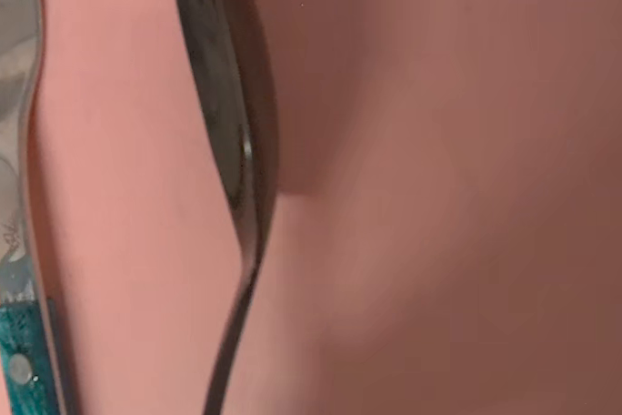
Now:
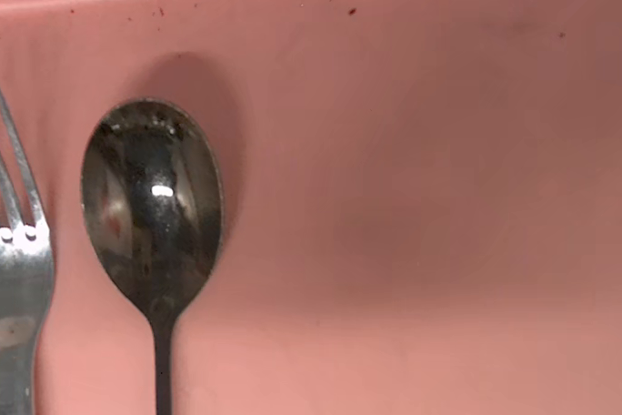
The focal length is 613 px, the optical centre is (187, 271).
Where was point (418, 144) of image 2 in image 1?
out of view
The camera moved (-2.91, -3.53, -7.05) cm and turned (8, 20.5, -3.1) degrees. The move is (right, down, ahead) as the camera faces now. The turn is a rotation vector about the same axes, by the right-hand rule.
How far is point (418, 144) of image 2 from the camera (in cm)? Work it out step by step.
Same point in image 1: out of view, so can't triangulate
Estimated depth ≈ 16.9 cm
